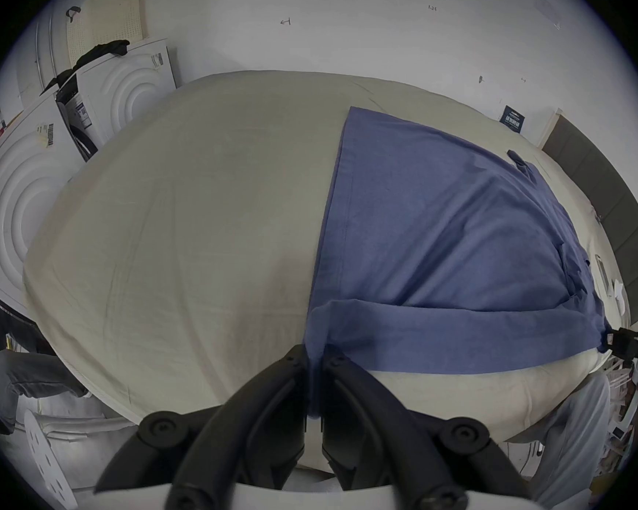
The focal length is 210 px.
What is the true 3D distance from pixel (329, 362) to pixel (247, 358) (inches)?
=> 3.1 in
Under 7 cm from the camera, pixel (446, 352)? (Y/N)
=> N
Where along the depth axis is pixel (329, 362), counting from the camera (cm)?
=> 8.9 cm
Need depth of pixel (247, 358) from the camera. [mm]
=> 135 mm
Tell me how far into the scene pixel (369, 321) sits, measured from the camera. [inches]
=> 6.0 in
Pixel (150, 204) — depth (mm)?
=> 213 mm
